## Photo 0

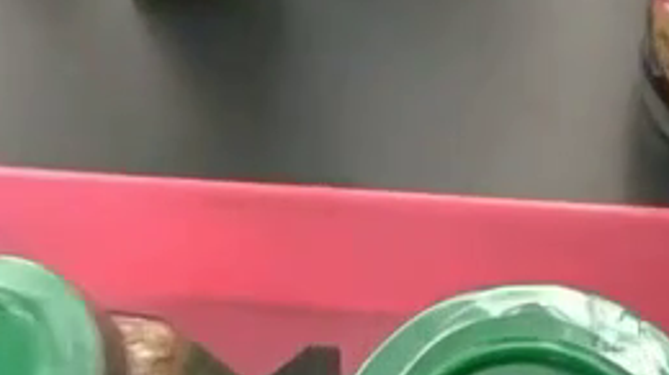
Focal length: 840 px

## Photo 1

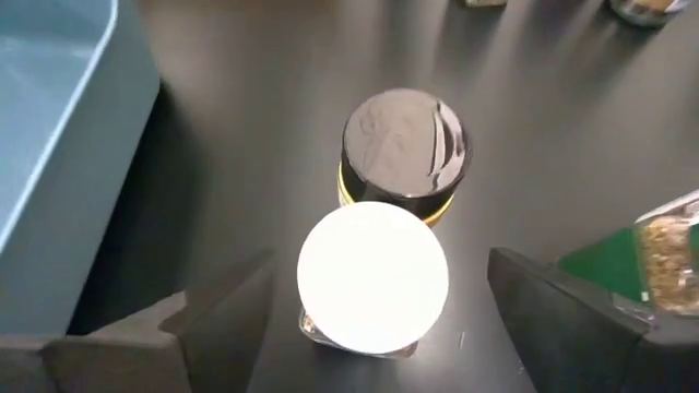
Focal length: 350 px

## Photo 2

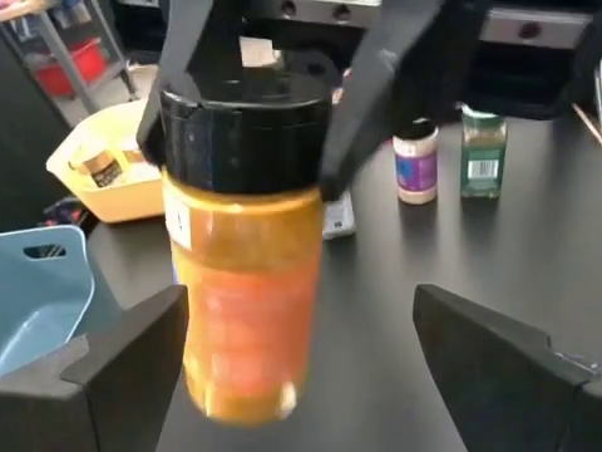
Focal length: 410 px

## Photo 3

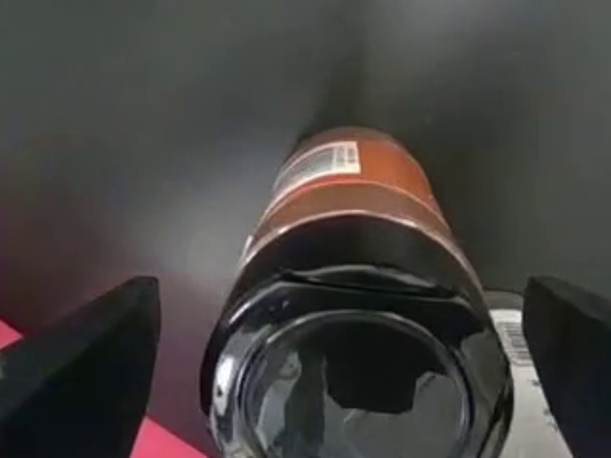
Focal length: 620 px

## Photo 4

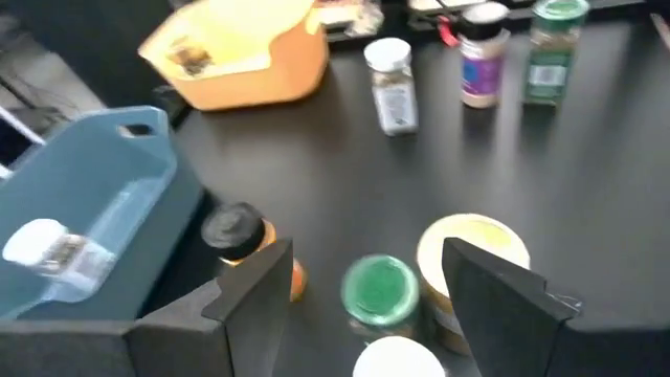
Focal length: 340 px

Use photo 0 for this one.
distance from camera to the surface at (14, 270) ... 140 mm
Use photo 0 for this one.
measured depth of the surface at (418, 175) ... 259 mm
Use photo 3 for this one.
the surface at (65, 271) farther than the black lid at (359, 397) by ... 116 mm
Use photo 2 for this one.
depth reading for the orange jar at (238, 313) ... 112 mm
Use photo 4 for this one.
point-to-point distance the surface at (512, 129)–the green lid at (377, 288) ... 296 mm
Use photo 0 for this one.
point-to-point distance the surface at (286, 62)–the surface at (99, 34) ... 70 mm
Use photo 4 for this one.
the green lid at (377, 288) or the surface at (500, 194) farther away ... the surface at (500, 194)
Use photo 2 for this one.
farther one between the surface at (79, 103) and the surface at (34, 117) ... the surface at (79, 103)
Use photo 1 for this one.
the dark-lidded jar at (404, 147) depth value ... 115 mm
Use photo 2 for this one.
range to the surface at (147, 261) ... 534 mm
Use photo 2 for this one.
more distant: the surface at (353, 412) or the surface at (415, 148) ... the surface at (415, 148)
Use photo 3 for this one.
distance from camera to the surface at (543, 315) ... 102 mm
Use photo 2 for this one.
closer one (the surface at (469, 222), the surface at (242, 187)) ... the surface at (242, 187)
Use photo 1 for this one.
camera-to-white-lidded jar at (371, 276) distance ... 101 mm
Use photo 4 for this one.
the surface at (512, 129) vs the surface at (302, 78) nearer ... the surface at (512, 129)
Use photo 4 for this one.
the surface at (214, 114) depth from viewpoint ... 593 mm
